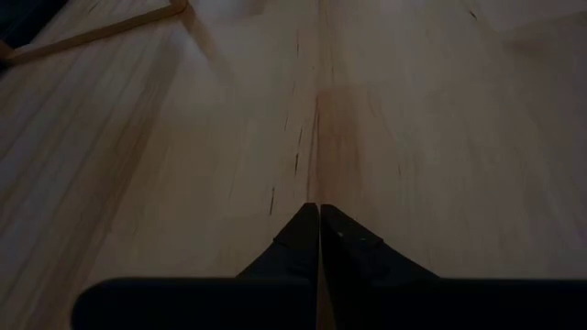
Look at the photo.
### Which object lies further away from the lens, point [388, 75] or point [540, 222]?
point [388, 75]

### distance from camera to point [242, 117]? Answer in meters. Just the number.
0.169

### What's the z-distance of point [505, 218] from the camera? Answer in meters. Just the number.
0.099

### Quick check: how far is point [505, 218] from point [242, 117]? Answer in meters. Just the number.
0.131

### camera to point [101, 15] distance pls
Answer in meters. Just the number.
0.343

